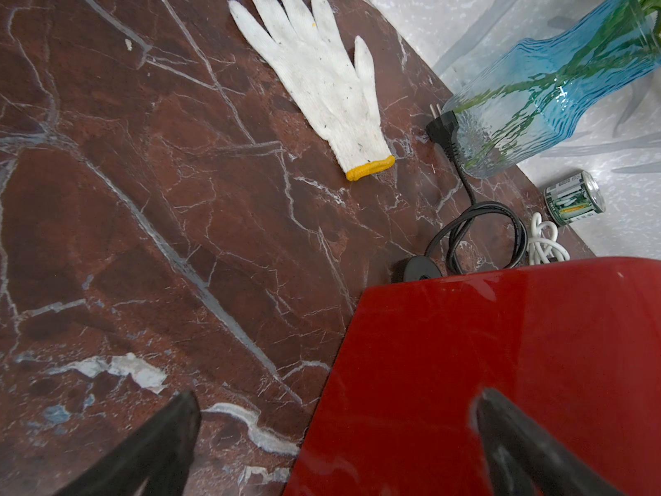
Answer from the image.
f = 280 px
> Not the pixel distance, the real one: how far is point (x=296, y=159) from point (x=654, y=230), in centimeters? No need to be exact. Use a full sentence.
The straight-line distance between point (x=296, y=159) and point (x=654, y=230) is 72 centimeters.
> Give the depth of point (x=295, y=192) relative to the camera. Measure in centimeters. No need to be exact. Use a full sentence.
The camera's distance to point (x=295, y=192) comes out to 25 centimeters.
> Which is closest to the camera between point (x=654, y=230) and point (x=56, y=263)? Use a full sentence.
Between point (x=654, y=230) and point (x=56, y=263), the one that comes first in depth is point (x=56, y=263).
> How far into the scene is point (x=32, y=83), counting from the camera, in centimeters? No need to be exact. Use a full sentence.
In camera coordinates, point (x=32, y=83) has a depth of 17 centimeters.
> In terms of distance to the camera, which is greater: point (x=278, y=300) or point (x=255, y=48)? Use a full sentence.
Of point (x=278, y=300) and point (x=255, y=48), the more remote from the camera is point (x=255, y=48).
